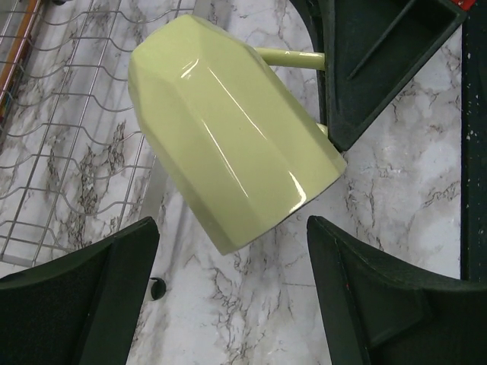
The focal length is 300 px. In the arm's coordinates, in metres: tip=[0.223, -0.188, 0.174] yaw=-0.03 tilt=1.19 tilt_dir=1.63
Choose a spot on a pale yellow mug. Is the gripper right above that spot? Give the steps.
Pale yellow mug: at (228, 144)
Where the gripper would land: (231, 223)
Gap right in the image ≈ 0.006 m
Gap up in the image ≈ 0.029 m
Image right, in the arm's axes = (cos(yaw), sin(yaw)) = (cos(-0.03), sin(-0.03)) = (1.000, -0.030)
Image up, in the arm's axes = (-sin(yaw), cos(yaw)) = (0.030, 1.000)
Move = gap right * image right + gap up * image up = 0.006 * (1.000, -0.030) + 0.029 * (0.030, 1.000) = (0.007, 0.029) m
New position = tip + move = (0.223, -0.188) + (0.007, 0.029) = (0.230, -0.159) m
Length of the move = sqrt(0.007^2 + 0.029^2) = 0.030 m
Lined up (within 0.02 m)? 0.030 >= 0.02, so no
